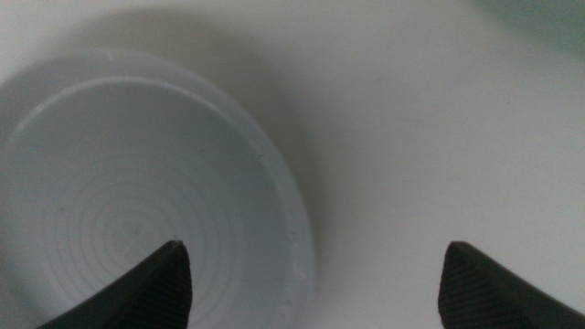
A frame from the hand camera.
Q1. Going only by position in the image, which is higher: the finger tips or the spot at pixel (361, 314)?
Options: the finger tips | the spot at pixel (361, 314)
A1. the finger tips

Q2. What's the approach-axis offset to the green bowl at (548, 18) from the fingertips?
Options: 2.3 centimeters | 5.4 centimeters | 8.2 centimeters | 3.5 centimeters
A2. 8.2 centimeters

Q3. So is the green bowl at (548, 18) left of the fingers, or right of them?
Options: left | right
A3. right

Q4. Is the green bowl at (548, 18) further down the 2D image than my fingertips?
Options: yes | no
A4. no

